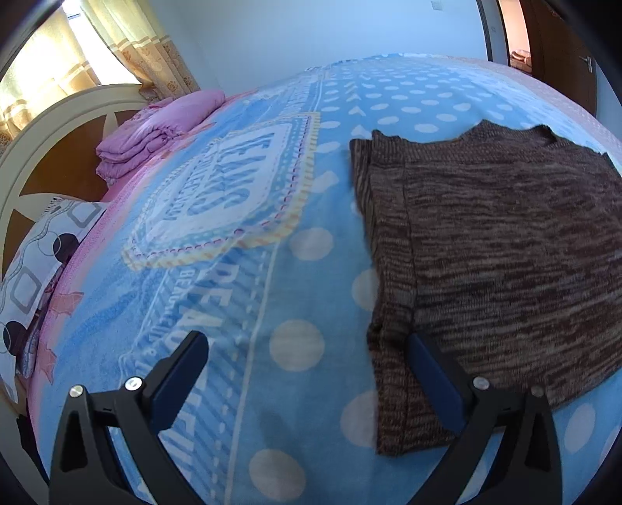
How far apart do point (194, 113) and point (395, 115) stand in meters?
0.785

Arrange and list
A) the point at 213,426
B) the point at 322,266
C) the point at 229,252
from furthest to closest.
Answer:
the point at 229,252
the point at 322,266
the point at 213,426

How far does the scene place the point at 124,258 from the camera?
25.2 centimetres

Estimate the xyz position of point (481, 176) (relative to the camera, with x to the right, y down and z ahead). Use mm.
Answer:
(149, -75, 148)

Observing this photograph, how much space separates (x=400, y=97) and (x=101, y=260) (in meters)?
0.573

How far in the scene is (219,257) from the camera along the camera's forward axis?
0.184 meters

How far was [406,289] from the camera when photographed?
4.42 inches

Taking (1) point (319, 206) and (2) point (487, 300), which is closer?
(2) point (487, 300)

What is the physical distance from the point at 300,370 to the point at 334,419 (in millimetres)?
31

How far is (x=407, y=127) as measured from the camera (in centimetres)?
23.9

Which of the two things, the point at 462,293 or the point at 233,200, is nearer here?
the point at 462,293

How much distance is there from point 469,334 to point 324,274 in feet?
0.299

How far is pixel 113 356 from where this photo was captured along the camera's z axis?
15.5cm

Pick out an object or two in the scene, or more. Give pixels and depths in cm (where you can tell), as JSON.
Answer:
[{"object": "brown knitted sweater", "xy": [505, 241], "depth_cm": 11.1}, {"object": "patterned pillow", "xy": [35, 264]}, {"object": "folded pink quilt", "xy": [155, 131], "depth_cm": 60.3}, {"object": "blue dotted blanket", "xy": [299, 244], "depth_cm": 16.6}, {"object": "headboard", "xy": [58, 128]}]

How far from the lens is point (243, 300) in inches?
5.95

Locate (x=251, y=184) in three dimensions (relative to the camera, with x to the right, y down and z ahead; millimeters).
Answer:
(-57, -89, 246)

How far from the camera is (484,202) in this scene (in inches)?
5.30

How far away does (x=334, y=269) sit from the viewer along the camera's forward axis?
0.475 feet
